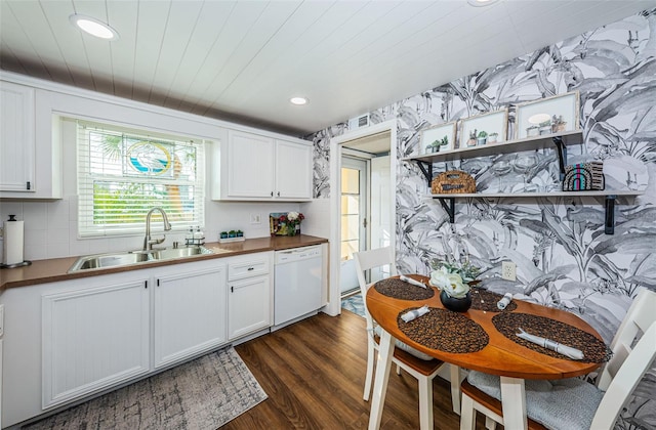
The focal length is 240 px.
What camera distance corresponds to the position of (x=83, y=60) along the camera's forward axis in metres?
1.67

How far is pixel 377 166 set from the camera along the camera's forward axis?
3.84 meters

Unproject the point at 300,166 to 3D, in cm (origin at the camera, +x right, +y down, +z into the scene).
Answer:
(-35, -63, 317)

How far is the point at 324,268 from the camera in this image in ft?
10.0

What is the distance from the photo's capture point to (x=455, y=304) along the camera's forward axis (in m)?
1.30

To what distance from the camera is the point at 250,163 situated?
272cm

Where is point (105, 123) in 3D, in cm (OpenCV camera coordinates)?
(-173, -71, 190)

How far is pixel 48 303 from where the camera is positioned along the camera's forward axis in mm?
1504

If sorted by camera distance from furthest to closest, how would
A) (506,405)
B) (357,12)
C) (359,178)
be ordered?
(359,178) > (357,12) > (506,405)

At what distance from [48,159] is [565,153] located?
3297 mm

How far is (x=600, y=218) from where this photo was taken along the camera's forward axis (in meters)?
1.34

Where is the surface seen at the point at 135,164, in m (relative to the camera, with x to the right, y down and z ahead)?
(-1.81, -0.48, 2.31)

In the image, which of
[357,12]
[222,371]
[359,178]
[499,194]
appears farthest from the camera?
[359,178]

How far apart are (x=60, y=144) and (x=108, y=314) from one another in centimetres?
141

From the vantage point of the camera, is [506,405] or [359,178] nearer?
[506,405]

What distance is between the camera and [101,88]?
6.88ft

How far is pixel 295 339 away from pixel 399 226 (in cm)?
154

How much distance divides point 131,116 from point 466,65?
2.60m

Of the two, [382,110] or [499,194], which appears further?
[382,110]

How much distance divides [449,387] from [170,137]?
329cm

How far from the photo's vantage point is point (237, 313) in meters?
2.33

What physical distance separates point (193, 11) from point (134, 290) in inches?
71.9

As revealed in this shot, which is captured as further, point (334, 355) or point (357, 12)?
point (334, 355)
